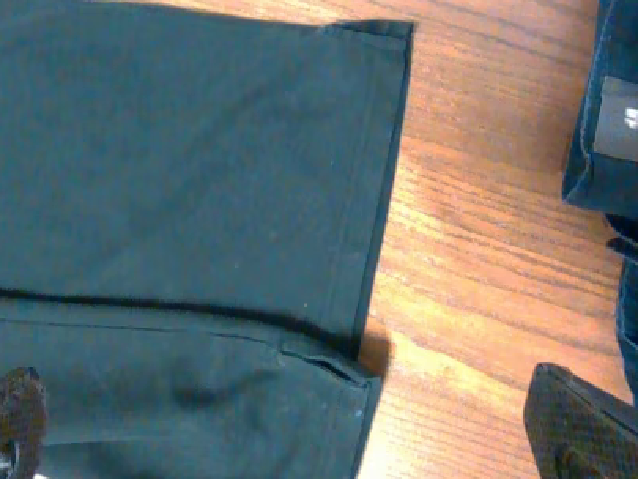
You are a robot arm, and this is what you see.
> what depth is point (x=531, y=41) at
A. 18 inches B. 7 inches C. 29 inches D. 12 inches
D.
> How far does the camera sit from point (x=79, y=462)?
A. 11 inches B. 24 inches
A.
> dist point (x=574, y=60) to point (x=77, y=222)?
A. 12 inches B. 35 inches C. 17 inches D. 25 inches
A.
